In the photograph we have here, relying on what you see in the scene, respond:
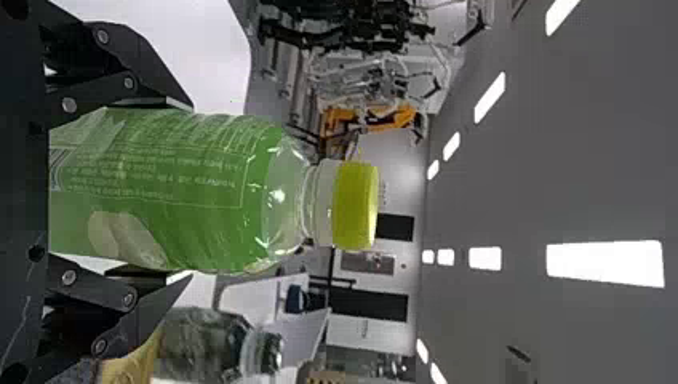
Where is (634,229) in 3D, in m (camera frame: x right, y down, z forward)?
(1.999, 0.264, 2.325)

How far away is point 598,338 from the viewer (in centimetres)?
254.1

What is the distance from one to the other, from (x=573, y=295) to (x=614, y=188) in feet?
3.152

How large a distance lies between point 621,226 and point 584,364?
1.117 metres

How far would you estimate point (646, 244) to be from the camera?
85.41 inches

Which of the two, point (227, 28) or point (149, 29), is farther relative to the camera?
point (227, 28)

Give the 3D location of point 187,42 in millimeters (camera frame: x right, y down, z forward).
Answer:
(-168, -165, 381)

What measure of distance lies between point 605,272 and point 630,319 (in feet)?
1.101

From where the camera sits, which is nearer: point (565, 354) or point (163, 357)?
point (163, 357)

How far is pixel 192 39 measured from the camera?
391 mm

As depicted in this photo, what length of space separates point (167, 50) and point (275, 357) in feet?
1.056

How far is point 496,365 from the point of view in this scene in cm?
413.7

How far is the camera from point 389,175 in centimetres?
795.1

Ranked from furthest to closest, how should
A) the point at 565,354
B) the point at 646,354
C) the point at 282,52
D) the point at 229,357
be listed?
1. the point at 282,52
2. the point at 565,354
3. the point at 646,354
4. the point at 229,357

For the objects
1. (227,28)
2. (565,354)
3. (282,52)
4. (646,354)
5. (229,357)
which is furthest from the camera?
(282,52)

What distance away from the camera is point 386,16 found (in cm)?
250.7

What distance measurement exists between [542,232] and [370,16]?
8.687ft

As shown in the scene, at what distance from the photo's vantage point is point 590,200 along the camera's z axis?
2783mm

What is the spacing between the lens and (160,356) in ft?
1.045

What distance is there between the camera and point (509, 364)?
12.559ft

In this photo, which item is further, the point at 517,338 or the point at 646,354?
the point at 517,338

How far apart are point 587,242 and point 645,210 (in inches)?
23.54

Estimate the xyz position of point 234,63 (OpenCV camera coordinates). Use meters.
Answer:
(-0.154, -0.187, 0.506)
